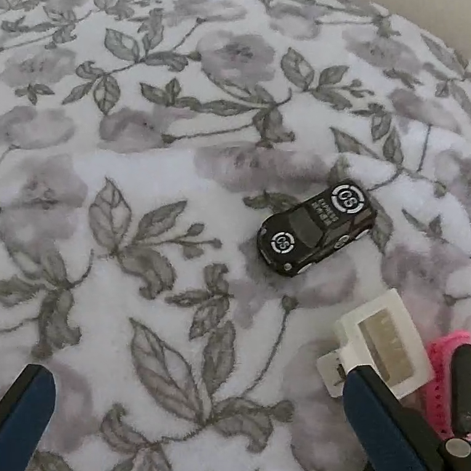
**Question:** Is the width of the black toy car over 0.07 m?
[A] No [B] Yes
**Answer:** [A]

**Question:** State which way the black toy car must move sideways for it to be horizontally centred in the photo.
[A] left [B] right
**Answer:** [A]

